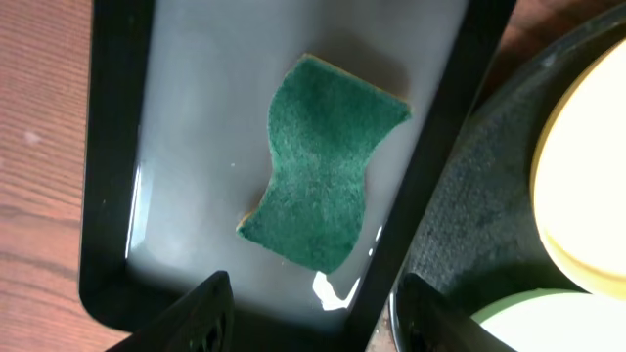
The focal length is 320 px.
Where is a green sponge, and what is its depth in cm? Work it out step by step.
Position in the image: (335, 115)
Opposite edges: (279, 253), (353, 77)
Span in the image = √((353 − 279)² + (253 − 77)²) = 191 px
Real span ≈ 11.0 cm
Depth = focal length × real span ÷ span in the image = 320 × 11.0 ÷ 191 = 18.4 cm
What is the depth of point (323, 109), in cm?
16.7
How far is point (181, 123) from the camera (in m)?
0.202
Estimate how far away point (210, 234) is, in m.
0.225
